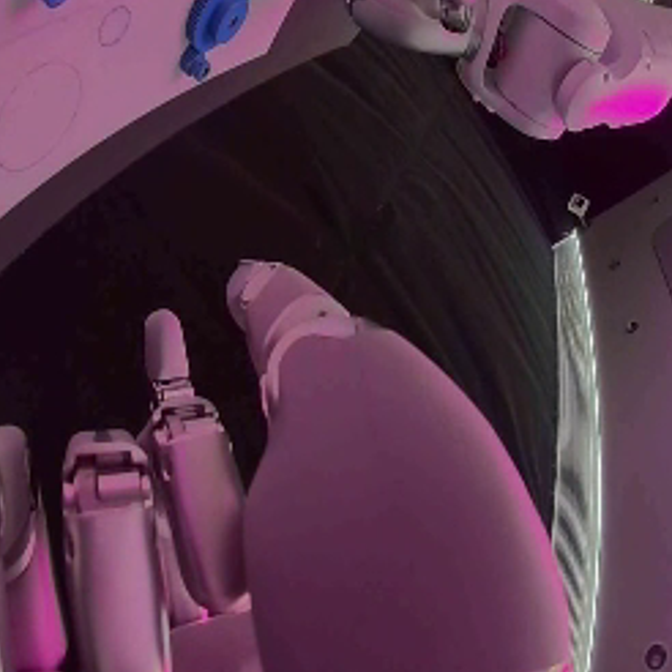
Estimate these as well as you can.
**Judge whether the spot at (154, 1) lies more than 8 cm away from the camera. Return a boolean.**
True

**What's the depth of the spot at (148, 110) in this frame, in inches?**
10.8 in

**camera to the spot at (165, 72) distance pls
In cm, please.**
25.3 cm

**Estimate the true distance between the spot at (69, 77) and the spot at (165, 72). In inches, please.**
4.1 in

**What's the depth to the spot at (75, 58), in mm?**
156 mm

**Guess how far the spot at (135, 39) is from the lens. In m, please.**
0.193 m

